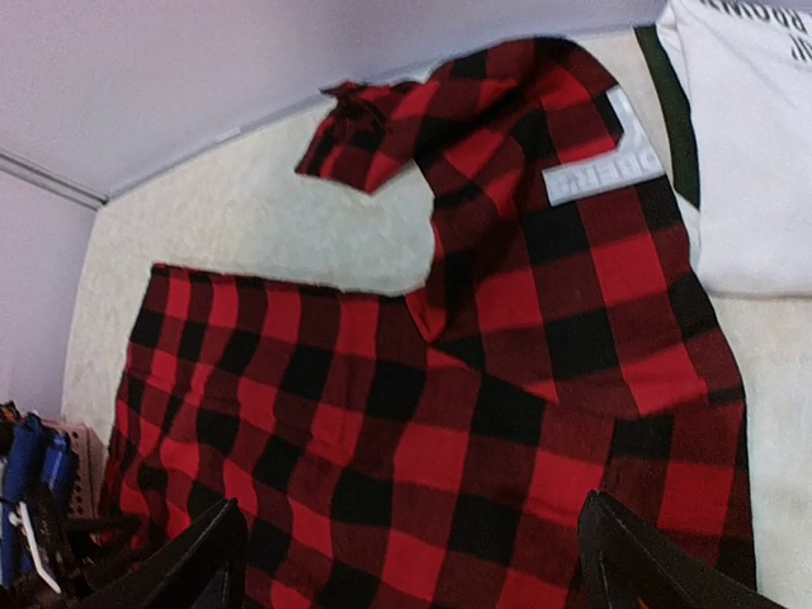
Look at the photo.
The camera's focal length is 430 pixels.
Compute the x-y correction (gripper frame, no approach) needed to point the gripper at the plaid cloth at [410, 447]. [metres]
0.001 m to the right and 0.099 m down.
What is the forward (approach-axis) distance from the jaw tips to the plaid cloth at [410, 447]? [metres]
Approximately 0.131 m.
